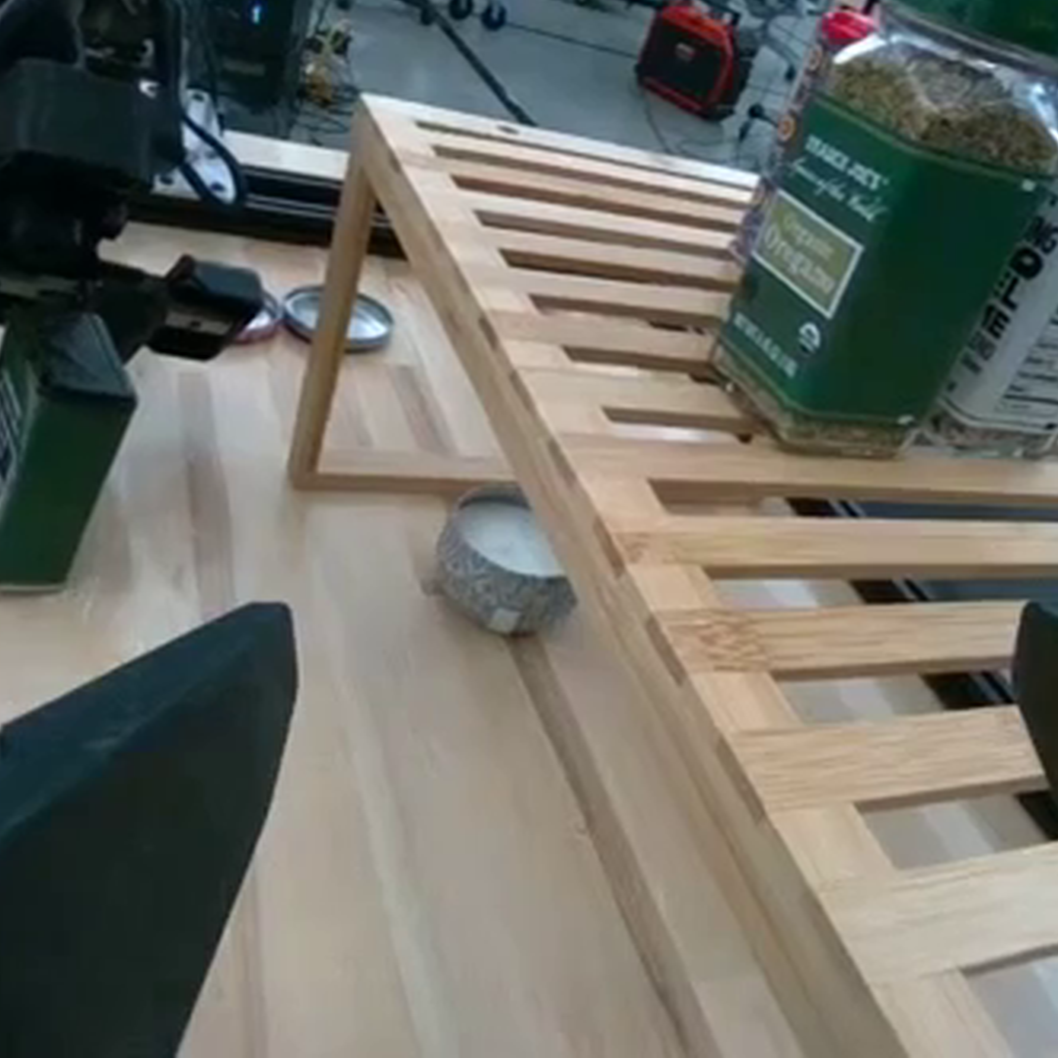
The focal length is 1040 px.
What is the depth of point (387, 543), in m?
0.44
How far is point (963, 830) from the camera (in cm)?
41.2
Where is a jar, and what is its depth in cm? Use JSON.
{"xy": [925, 151], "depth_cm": 20.8}
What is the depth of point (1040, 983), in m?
0.36
